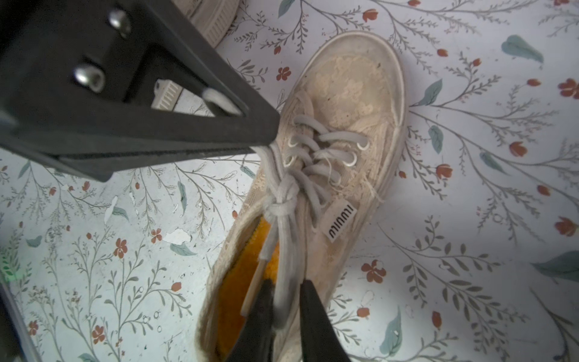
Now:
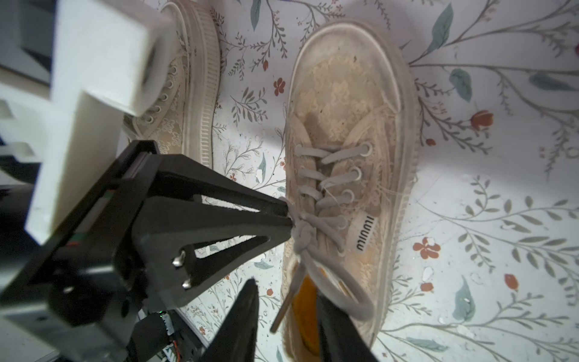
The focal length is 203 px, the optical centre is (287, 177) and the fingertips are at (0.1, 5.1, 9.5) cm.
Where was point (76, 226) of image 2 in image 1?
out of view
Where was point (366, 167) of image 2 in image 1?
[359, 159]
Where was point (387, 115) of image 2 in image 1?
[390, 122]
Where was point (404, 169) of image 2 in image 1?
[387, 178]
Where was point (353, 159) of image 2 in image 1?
[352, 146]
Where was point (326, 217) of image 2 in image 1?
[314, 183]
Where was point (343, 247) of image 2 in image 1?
[317, 223]
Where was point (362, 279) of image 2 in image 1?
[321, 270]
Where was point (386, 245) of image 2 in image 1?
[350, 246]
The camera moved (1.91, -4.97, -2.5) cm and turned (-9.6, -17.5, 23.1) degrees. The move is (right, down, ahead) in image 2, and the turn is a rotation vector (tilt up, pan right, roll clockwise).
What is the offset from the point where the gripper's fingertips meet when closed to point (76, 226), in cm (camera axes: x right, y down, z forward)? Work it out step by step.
Match in image 1: out of view, so can't triangulate
Depth by eye: about 8.6 cm
Right of the camera: about -9.0 cm
Down from the camera: about 1.9 cm
Offset = (right, down, depth) - fingertips = (-9.0, 1.9, 8.6) - (0.1, 5.1, 9.5) = (-9.1, -3.2, -0.9) cm
Between the fingers? no
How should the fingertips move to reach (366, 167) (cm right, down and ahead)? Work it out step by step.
Match in image 1: (359, 159)
Lens distortion: small
Corrected for the turn = (359, 159) rotated by (9.6, 17.5, -23.1) degrees = (419, 71)
Shift in y = 71 - 167 = -96 px
Pixels from centre = 71 - 177 = -106 px
Depth = (focal length * move down - pixels from centre * move ahead) / shift = (203 * (-4.97) - (-106) * (-2.5)) / (-96) = (-1008.91 - 265) / (-96) = -1273.91 / (-96) = 13.3 cm
Right of the camera = (x - centre x) * depth / focal length = (366 - 287) * 13.3 / 203 = 5.2 cm
Down from the camera = (y - centre y) * depth / focal length = (167 - 177) * 13.3 / 203 = -0.7 cm
Offset = (right, down, depth) - fingertips = (5.2, -0.7, 13.3) - (0.1, 5.1, 9.5) = (5.1, -5.8, 3.8) cm
Between the fingers? no
